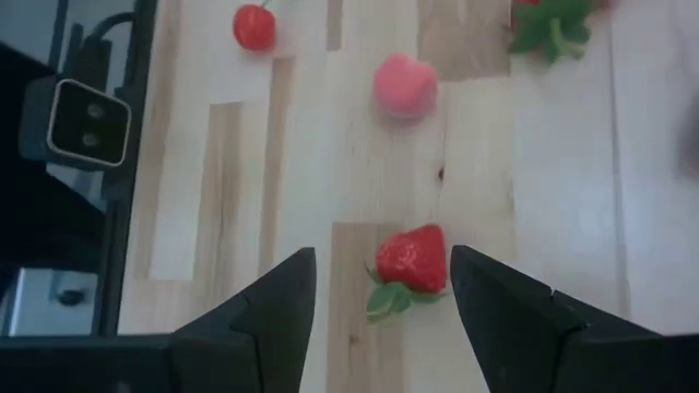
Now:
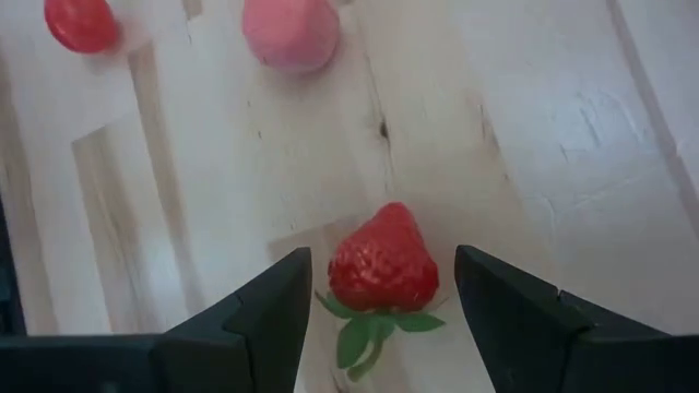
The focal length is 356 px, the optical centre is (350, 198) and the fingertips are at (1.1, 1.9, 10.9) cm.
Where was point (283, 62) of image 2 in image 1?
[391, 110]
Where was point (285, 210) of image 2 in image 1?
[354, 205]
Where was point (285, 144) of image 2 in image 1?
[369, 161]
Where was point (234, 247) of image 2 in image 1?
[309, 219]
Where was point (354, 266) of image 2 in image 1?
[400, 254]
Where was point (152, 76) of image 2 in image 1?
[287, 82]
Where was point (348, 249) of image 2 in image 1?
[399, 242]
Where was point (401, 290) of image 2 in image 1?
[424, 278]
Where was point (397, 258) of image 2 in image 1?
[427, 258]
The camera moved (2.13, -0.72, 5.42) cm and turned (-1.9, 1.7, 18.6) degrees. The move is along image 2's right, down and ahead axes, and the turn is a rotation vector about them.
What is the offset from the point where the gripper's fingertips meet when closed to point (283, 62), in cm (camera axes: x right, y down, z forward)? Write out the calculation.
Same point in image 1: (391, 110)
Lens distortion: small
Corrected for the turn = (391, 110) rotated by (1.9, -1.7, -18.6) degrees = (349, 91)
Parallax in x = 349 − 283 = 66 px
Pixels from centre = 349 − 350 = -1 px
Depth = (focal length × move right − pixels from centre × move ahead) / parallax = (356 × 2.13 − (-1) × 5.42) / 66 = (758.28 − (-5.42)) / 66 = 763.7 / 66 = 11.6 cm
Right of the camera = (x − centre x) × depth / focal length = (283 − 350) × 11.6 / 356 = -2.2 cm
Down from the camera = (y − centre y) × depth / focal length = (62 − 198) × 11.6 / 356 = -4.4 cm
Offset = (right, down, depth) − fingertips = (-2.2, -4.4, 11.6) − (1.1, 1.9, 10.9) = (-3.3, -6.3, 0.7) cm
Would the fingertips close on that exact spot? no
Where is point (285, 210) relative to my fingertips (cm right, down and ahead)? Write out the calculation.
Same point in image 1: (354, 205)
Lens distortion: small
Corrected for the turn = (354, 205) rotated by (1.9, -1.7, -18.6) degrees = (344, 193)
Parallax in x = 344 − 285 = 59 px
Pixels from centre = 344 − 350 = -6 px
Depth = (focal length × move right − pixels from centre × move ahead) / parallax = (356 × 2.13 − (-6) × 5.42) / 59 = (758.28 − (-32.52)) / 59 = 790.8 / 59 = 13.4 cm
Right of the camera = (x − centre x) × depth / focal length = (285 − 350) × 13.4 / 356 = -2.4 cm
Down from the camera = (y − centre y) × depth / focal length = (210 − 198) × 13.4 / 356 = 0.5 cm
Offset = (right, down, depth) − fingertips = (-2.4, 0.5, 13.4) − (1.1, 1.9, 10.9) = (-3.5, -1.4, 2.5) cm
Would the fingertips close on that exact spot? no
